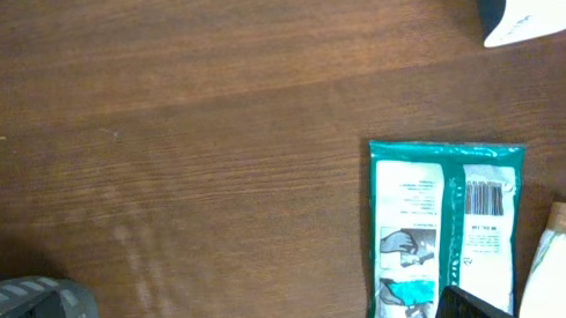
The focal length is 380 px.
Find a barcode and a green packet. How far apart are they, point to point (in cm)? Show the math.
Barcode: at (482, 190), depth ≈ 34.4 cm
Green packet: at (443, 184), depth ≈ 34.6 cm
Gap across the image ≈ 3.5 cm
Depth gap = 34.6 − 34.4 = 0.2 cm
Straight-line distance = √(gap across the image² + depth gap²) = √(3.5² + 0.2²) = 3.5 cm
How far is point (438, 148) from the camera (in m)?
0.353
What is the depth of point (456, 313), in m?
0.087
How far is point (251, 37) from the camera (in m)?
0.383
